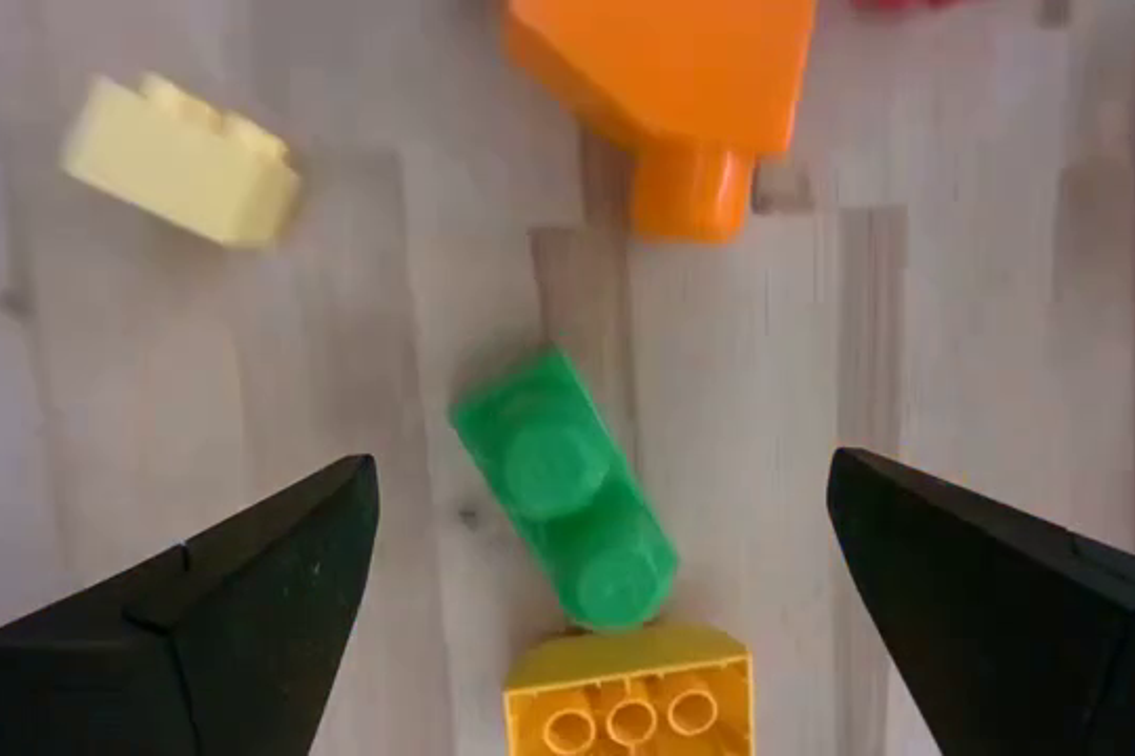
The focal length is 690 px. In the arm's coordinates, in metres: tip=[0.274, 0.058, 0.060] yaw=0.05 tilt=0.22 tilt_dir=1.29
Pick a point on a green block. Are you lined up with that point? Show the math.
Green block: pixel (528, 423)
Spot straight below the gripper: (596, 437)
Offset right in the image ≈ -0.014 m
Offset up in the image ≈ 0.003 m
Image right, in the arm's axes = (cos(yaw), sin(yaw)) = (cos(0.05), sin(0.05)) = (0.999, 0.050)
Image up, in the arm's axes = (-sin(yaw), cos(yaw)) = (-0.050, 0.999)
Move = offset right × image right + offset up × image up = -0.014 × (0.999, 0.050) + 0.003 × (-0.050, 0.999) = (-0.014, 0.002) m
Goal = tip + move = (0.274, 0.058) + (-0.014, 0.002) = (0.260, 0.060) m
Distance to move = √((-0.014)² + 0.002²) = 0.014 m
Lined up (within 0.02 m)? 0.014 < 0.02, so yes
